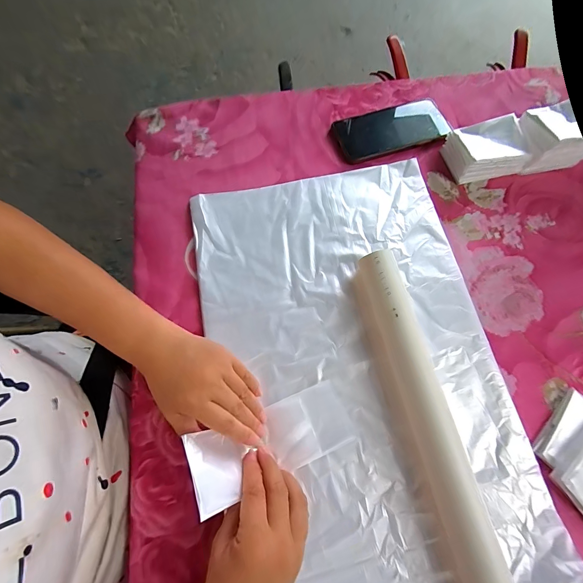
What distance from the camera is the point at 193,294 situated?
14.01 inches

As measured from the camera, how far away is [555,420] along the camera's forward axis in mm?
309

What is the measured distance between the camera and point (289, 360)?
0.327 m

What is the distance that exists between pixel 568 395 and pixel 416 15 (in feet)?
5.960

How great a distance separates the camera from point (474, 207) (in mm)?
394

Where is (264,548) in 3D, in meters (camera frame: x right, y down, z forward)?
(-0.020, 0.189, 0.221)

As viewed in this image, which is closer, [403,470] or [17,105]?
[403,470]

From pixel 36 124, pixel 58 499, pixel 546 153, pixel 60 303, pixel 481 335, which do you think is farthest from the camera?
pixel 36 124

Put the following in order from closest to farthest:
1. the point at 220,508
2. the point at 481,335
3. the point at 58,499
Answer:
the point at 58,499
the point at 220,508
the point at 481,335

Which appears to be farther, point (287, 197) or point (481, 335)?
point (287, 197)

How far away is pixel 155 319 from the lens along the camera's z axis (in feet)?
0.941

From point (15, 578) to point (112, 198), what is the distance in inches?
44.85

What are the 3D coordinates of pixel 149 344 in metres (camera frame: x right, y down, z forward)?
(-0.130, 0.049, 0.274)

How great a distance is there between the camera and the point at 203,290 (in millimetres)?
348

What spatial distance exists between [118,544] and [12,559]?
0.154m

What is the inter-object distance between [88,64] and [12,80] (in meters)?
0.306

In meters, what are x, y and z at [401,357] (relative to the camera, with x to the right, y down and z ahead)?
(0.114, 0.069, 0.311)

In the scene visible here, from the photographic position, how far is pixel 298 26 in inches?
48.73

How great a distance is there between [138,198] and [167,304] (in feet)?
0.539

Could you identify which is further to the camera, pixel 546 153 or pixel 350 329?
pixel 546 153

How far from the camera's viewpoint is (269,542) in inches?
8.84

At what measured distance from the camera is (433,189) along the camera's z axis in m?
0.403

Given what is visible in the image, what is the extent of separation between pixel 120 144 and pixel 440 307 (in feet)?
3.846
